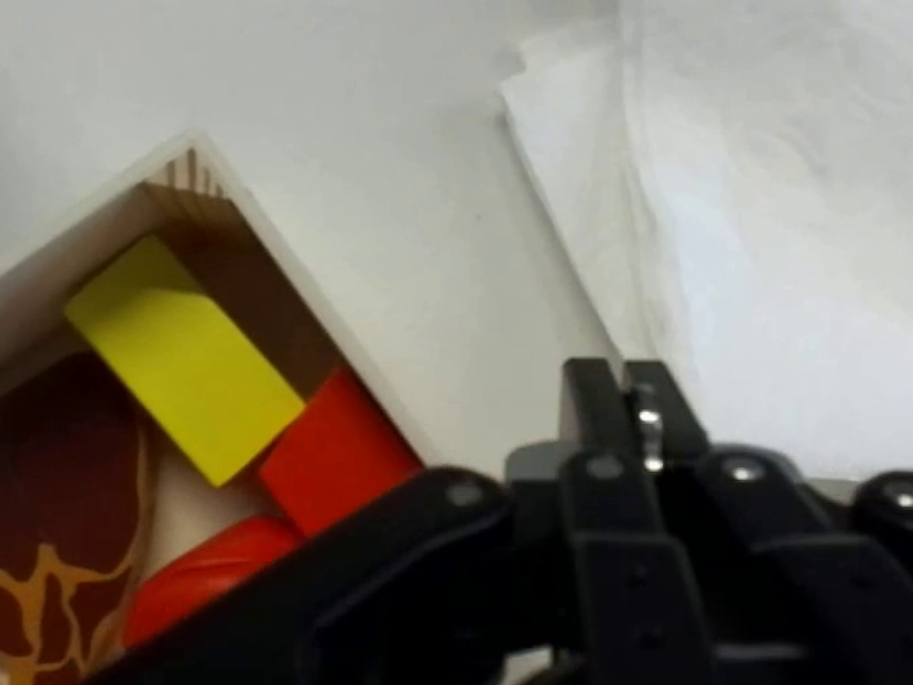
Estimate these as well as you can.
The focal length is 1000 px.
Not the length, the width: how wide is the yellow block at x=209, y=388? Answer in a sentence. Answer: Width-wise, the yellow block at x=209, y=388 comes in at 3.0 centimeters.
